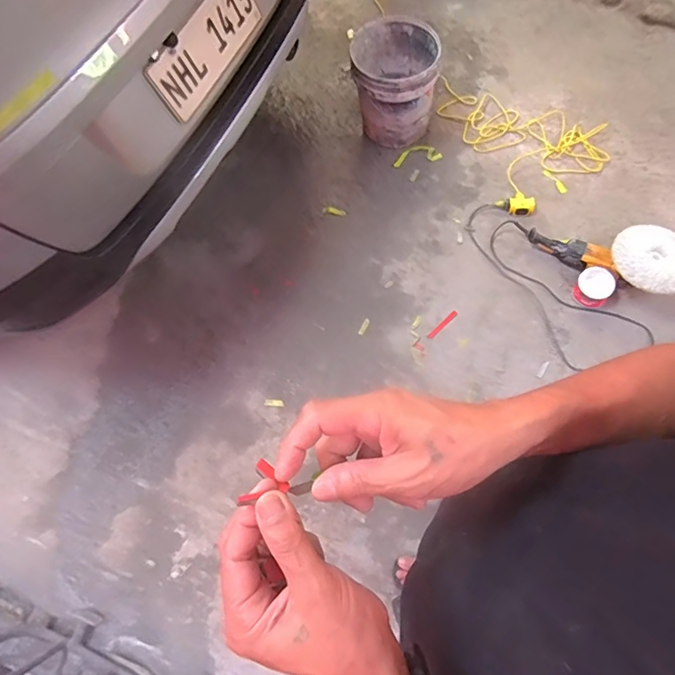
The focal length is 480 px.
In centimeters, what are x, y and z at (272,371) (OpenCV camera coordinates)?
(-19.4, 10.2, 150.7)

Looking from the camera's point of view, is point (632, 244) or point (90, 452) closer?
point (632, 244)

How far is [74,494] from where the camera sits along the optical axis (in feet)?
4.742

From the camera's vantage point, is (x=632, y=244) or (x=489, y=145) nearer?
(x=632, y=244)

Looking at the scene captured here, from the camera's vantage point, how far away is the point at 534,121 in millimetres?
1717

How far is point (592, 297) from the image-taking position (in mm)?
1414

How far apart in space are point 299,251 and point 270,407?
21.00 inches

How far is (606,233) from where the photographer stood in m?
1.540

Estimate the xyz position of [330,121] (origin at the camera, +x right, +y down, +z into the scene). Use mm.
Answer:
(-20, -824, 1809)

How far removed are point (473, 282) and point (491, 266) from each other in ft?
0.277

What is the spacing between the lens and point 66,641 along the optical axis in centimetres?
129.5

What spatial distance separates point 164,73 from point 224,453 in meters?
0.985

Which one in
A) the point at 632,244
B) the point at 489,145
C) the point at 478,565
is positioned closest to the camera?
the point at 478,565

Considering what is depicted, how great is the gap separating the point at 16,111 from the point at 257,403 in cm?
91.7

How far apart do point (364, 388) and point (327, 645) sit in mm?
1204

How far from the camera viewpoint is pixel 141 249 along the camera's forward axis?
1.194m

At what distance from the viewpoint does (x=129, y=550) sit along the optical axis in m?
1.381

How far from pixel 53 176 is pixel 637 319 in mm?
1536

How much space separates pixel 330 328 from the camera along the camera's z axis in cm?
153.5

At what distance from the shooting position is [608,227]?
5.050 feet

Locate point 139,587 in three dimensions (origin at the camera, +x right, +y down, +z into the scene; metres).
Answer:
(-0.514, 0.659, 1.331)

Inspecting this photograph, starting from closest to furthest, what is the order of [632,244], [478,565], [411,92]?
[478,565] < [632,244] < [411,92]
